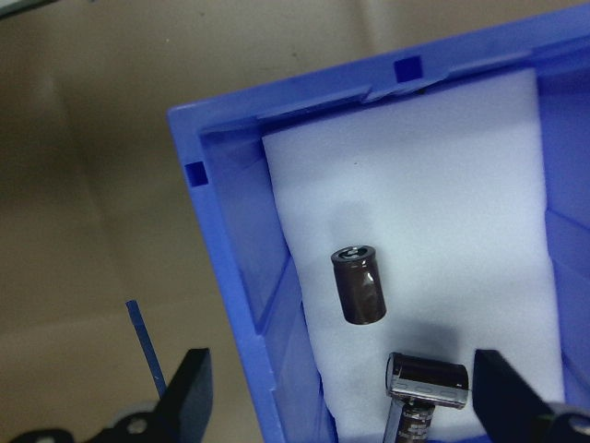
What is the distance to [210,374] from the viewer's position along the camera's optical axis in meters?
0.144

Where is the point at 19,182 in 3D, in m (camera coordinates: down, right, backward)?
(-0.031, -0.222, -0.338)

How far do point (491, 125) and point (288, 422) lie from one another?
0.681ft

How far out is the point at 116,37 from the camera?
0.994 feet

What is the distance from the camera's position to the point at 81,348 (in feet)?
1.202

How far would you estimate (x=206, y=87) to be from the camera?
0.305 meters

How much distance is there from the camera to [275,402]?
202 mm

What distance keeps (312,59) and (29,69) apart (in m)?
0.210

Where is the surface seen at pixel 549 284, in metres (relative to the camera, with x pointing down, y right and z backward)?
(0.042, 0.166, -0.282)

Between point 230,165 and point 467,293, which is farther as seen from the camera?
point 467,293

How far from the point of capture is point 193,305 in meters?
0.344

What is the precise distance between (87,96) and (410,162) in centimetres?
23.9

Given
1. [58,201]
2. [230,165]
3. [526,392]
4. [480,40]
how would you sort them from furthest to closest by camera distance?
[58,201] > [230,165] > [480,40] > [526,392]

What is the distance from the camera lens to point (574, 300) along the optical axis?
0.262 metres

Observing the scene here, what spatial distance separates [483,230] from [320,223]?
10.7cm

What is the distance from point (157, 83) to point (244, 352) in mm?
210

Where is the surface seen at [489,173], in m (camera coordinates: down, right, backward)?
(-0.030, 0.121, -0.270)

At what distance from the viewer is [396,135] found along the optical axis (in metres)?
0.269

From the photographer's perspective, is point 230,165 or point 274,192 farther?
point 274,192

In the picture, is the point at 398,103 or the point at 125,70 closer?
the point at 398,103

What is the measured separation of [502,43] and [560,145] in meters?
0.118

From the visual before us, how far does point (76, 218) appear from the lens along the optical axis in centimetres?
33.9

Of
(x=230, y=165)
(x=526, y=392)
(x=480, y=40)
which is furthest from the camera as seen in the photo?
(x=230, y=165)
